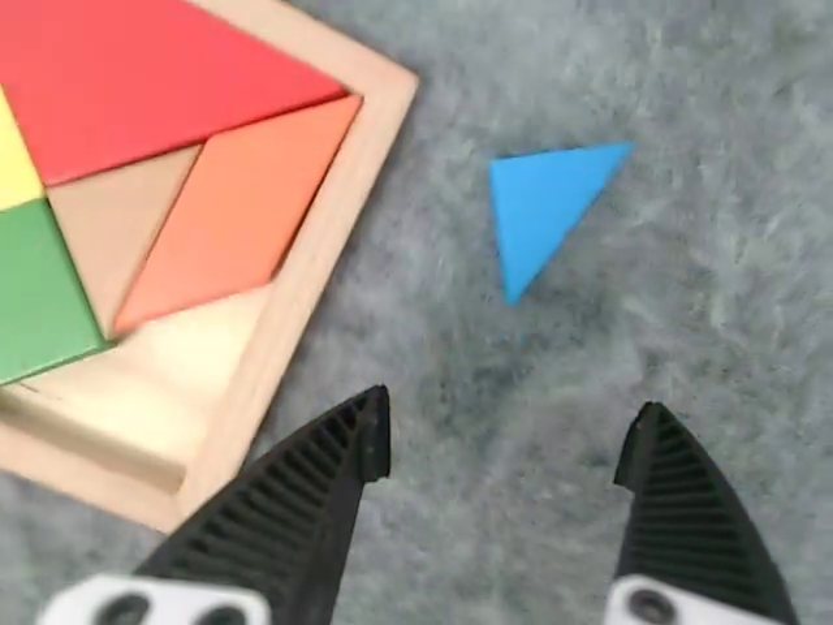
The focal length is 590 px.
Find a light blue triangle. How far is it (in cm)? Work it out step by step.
Position in the image: (547, 210)
Endpoints: (492, 164), (573, 225)
Size in the image = sqrt((573 - 492)^2 + (225 - 164)^2) = 101 px
Real size ≈ 2.5 cm
Depth = focal length * real size / size in the image = 590 * 2.5 / 101 = 14.6 cm
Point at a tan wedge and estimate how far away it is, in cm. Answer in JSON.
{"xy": [111, 222], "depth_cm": 13.3}
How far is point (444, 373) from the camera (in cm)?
15.1
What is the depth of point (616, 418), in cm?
15.5
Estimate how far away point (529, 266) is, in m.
0.145
